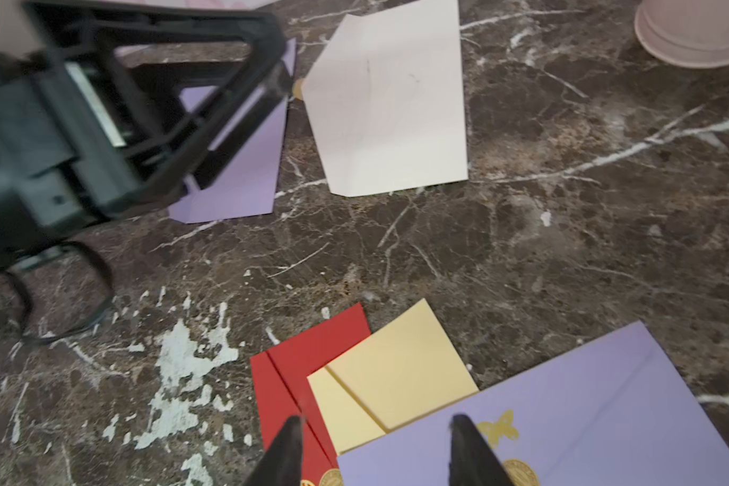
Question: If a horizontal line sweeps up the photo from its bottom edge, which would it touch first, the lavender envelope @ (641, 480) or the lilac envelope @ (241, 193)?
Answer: the lavender envelope

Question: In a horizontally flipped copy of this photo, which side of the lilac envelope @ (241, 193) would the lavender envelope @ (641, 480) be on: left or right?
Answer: left

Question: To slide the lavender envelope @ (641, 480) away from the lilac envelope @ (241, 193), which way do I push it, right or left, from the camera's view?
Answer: right

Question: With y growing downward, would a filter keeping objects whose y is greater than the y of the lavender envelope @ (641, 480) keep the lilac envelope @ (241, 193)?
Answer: no

